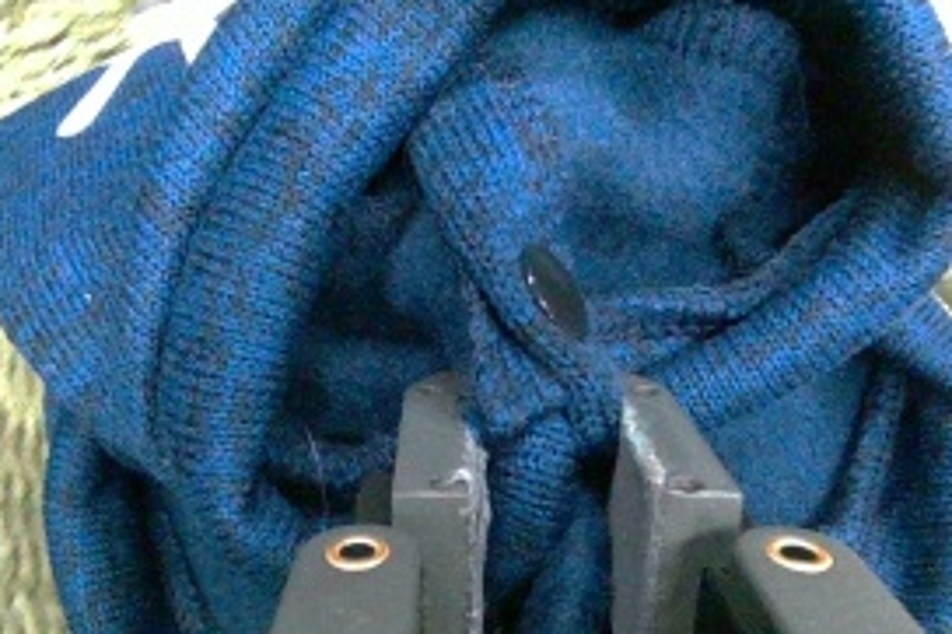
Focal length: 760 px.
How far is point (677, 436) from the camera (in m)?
0.088
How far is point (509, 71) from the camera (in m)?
0.095
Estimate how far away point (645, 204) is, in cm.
10.5
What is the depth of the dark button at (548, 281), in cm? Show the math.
Real span ≈ 1.3 cm
Edges: (528, 247), (582, 337)
Apparent span = √((582 − 528)² + (337 − 247)²) = 105 px
Distance from the camera = focal length × real span / apparent span = 760 × 1.3 / 105 = 9.4 cm
